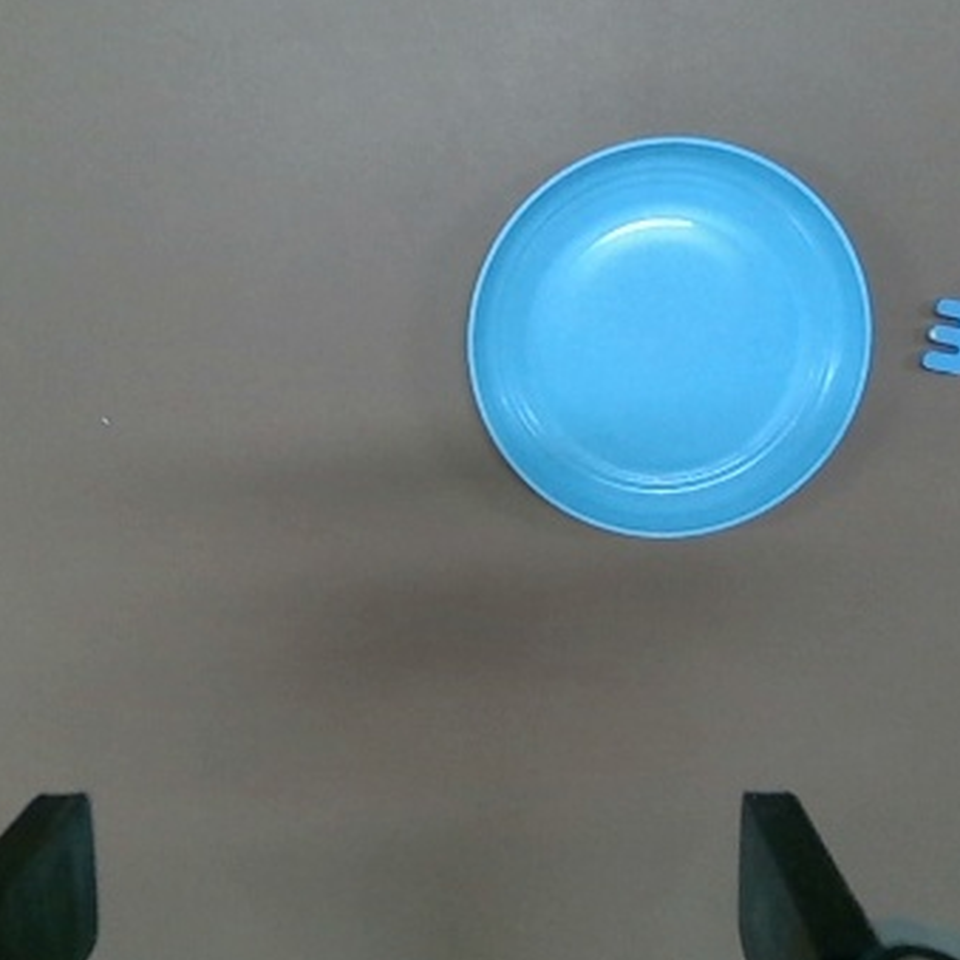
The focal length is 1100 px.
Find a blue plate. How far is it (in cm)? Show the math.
Position in the image: (672, 312)
Opposite edges: (471, 338), (867, 338)
Size in pixels = 867 - 471 = 396 px
Actual size: about 19.4 cm
Distance = focal length * actual size / size in pixels = 1100 * 19.4 / 396 = 53.9 cm
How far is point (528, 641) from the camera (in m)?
0.590
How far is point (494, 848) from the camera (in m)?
0.612
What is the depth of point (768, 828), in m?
0.140
